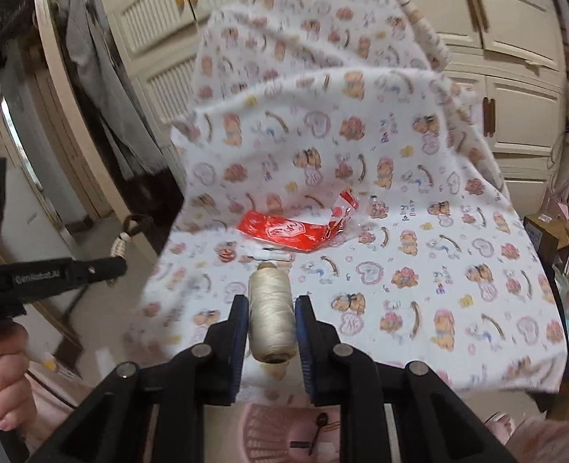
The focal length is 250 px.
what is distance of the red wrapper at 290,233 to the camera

345 mm

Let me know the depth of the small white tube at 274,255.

336 mm

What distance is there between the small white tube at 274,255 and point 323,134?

169 mm

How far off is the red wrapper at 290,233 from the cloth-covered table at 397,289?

160 mm

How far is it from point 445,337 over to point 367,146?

237 mm

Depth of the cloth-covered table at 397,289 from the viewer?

253 mm

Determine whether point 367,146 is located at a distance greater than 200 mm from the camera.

Yes

